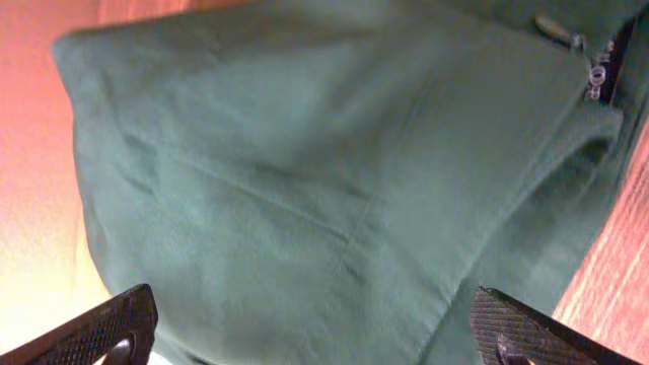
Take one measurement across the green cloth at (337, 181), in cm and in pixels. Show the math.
Real span ≈ 25.4 cm
Endpoints: (79, 181), (619, 181)
Span in pixels = 619 - 79 = 540 px
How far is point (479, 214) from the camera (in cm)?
10.8
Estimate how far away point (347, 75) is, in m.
0.125
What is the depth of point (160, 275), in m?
0.164
